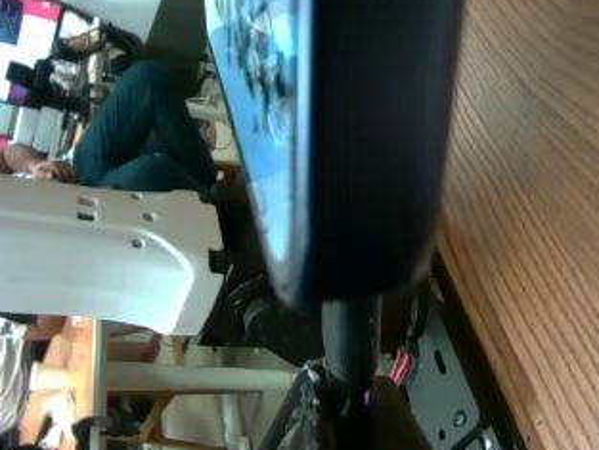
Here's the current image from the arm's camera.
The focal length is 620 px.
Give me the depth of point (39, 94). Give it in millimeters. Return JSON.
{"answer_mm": 2712}

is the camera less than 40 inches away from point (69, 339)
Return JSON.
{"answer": false}

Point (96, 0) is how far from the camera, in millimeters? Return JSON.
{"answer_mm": 3897}

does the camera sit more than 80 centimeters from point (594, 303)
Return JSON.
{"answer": false}

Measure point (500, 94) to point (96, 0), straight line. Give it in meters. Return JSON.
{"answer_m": 3.991}

